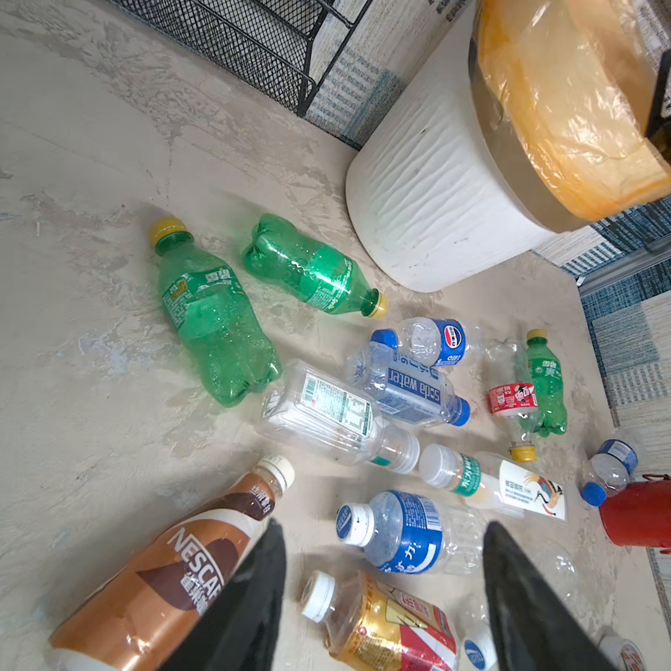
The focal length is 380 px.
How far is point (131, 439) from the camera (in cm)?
28.2
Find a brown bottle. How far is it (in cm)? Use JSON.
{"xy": [134, 620], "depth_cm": 20.8}
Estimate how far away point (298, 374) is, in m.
0.312
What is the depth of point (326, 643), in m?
0.290
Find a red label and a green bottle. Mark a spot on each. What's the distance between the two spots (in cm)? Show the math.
Red label: at (511, 399), depth ≈ 51.0 cm
Green bottle: at (205, 301), depth ≈ 29.3 cm
Offset in the image plane ≈ 33.1 cm
Depth offset = 51.0 - 29.3 = 21.7 cm
Distance = sqrt(offset in the image plane^2 + depth offset^2) = sqrt(33.1^2 + 21.7^2) = 39.6 cm
